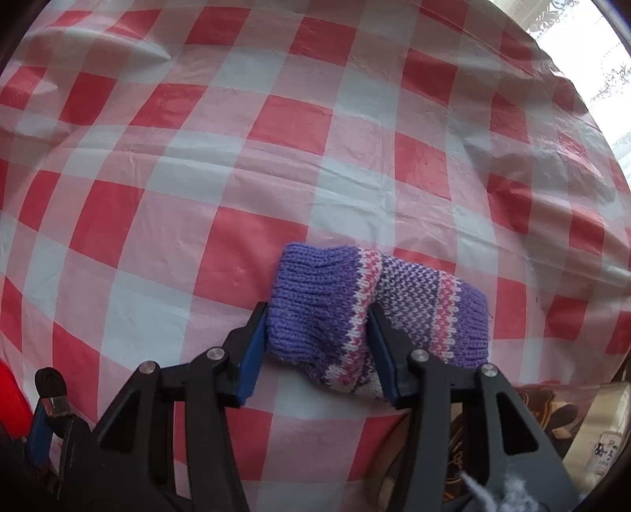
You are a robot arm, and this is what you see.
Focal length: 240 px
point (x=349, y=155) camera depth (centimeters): 16.7
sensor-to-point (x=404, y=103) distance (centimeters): 18.9
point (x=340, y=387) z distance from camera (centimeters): 10.4
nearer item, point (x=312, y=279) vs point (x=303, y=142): point (x=312, y=279)
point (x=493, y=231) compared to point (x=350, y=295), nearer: point (x=350, y=295)
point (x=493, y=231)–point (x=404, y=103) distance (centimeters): 14.6
